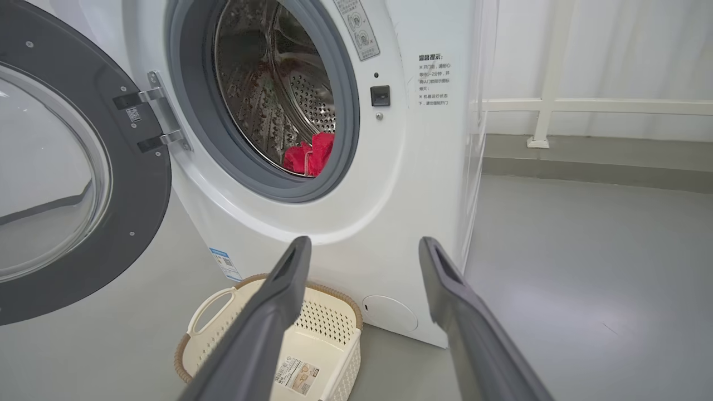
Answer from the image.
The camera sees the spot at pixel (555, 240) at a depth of 28.1 in.
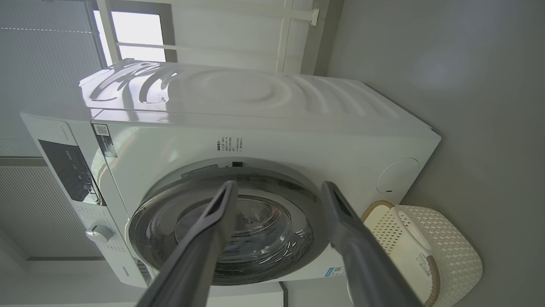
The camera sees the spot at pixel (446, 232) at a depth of 15.7 in.
